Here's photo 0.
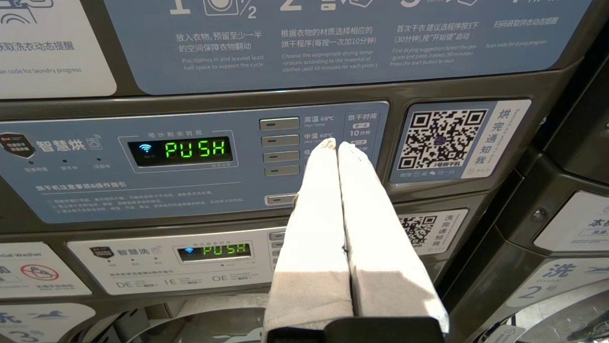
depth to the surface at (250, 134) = 9.3 in
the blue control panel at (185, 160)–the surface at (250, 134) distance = 2.1 in
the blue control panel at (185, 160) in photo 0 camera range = 9.8 in
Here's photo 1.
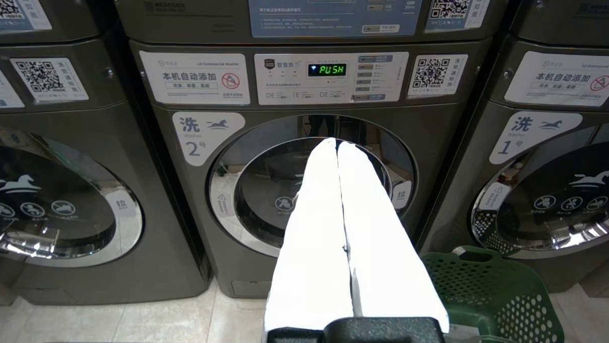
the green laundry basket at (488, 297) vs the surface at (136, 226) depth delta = 9.7 in
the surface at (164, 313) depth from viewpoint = 48.4 in
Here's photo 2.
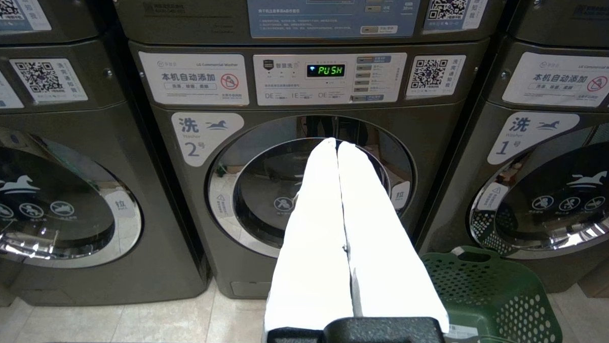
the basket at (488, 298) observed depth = 46.4 in
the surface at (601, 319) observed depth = 48.2 in
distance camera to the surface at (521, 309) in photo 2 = 41.4 in
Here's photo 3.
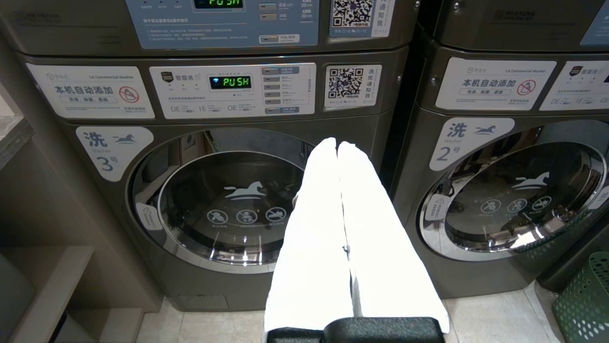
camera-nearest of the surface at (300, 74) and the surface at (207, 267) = the surface at (300, 74)
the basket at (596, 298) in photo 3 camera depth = 39.9 in
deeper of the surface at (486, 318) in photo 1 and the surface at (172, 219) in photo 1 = the surface at (486, 318) in photo 1
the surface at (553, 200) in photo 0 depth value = 14.9 in
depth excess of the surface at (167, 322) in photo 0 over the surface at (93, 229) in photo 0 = 7.9 in
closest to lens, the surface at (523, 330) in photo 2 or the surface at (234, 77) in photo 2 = the surface at (234, 77) in photo 2
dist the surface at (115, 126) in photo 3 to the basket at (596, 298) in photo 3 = 54.9 in
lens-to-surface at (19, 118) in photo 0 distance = 8.4 in
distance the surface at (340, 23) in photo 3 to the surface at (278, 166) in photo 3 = 13.1 in
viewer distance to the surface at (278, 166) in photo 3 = 29.7 in
